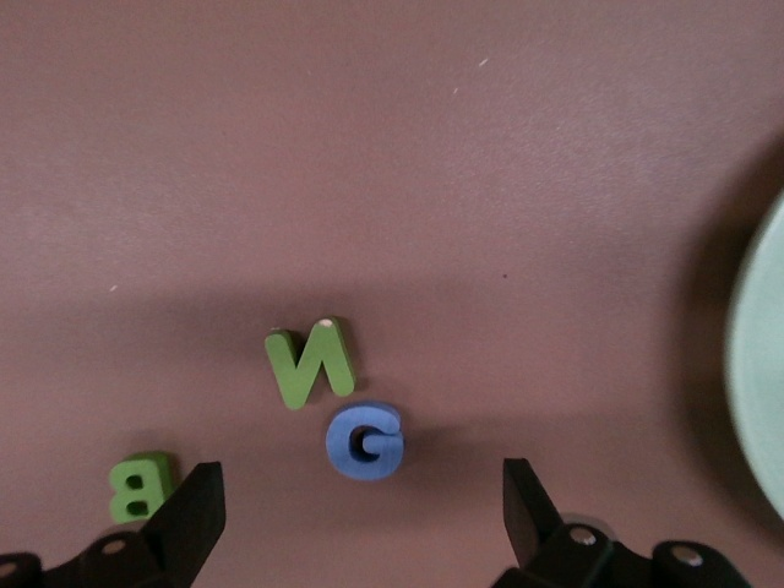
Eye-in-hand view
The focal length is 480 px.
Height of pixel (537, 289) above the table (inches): 0.0
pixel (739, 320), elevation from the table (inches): 1.0
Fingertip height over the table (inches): 1.2
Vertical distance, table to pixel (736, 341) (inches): 1.0
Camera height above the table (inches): 7.3
